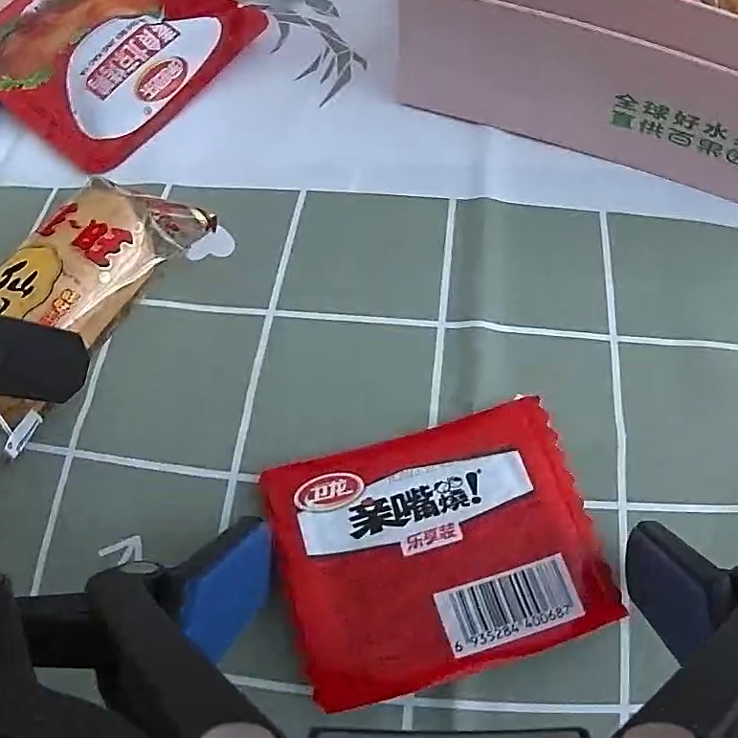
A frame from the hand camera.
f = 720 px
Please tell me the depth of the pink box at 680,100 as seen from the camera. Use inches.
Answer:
In this image, the depth of the pink box at 680,100 is roughly 7.9 in.
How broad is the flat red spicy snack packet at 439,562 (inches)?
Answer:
A grasp on the flat red spicy snack packet at 439,562 requires a jaw opening of about 2.7 in.
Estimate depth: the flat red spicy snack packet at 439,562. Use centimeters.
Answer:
Along the camera's viewing axis, the flat red spicy snack packet at 439,562 is 15.1 cm out.
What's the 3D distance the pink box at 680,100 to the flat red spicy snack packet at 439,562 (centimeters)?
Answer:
In the real scene, the pink box at 680,100 and the flat red spicy snack packet at 439,562 are separated by 15.1 cm, point to point.
